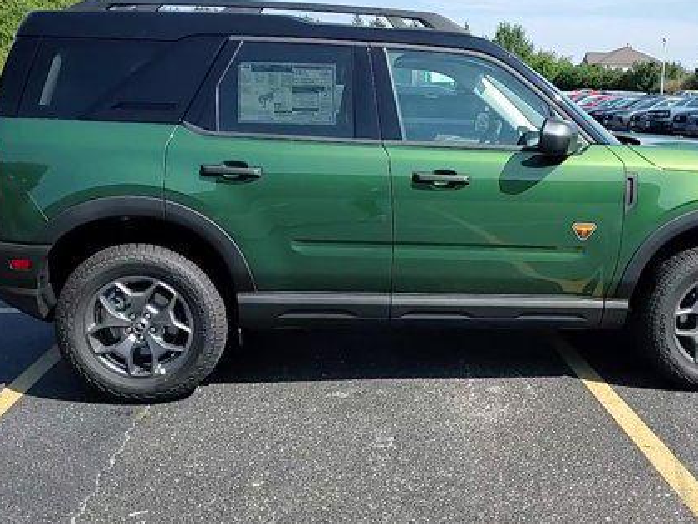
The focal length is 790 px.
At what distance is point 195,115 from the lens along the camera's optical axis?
3899mm

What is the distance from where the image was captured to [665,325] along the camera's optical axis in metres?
3.99

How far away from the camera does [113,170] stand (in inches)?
151

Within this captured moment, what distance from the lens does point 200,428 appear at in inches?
149

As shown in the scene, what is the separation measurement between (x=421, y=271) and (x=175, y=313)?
1252mm

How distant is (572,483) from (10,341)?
356 centimetres

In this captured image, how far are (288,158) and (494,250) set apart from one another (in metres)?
1.11

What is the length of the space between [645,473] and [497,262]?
1.22 m

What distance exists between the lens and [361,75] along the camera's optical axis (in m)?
3.93

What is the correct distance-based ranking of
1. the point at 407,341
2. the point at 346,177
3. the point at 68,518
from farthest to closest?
the point at 407,341, the point at 346,177, the point at 68,518

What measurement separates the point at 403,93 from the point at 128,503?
7.39ft

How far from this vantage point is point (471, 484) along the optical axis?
10.4ft

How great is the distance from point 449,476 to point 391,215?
1.28 metres

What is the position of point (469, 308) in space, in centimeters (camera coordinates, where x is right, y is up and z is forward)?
(61, -24, 395)

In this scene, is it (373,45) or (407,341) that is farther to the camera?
(407,341)

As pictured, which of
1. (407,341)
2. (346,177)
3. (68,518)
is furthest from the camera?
(407,341)

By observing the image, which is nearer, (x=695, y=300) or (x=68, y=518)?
(x=68, y=518)

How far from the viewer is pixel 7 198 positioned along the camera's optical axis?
391 centimetres

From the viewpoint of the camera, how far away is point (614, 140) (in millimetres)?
4030

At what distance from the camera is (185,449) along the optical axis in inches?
140

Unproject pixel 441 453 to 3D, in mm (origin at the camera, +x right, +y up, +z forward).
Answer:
(409, -844, 3457)

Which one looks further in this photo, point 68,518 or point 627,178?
point 627,178

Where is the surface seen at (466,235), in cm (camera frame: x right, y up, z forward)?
(58, 13, 385)
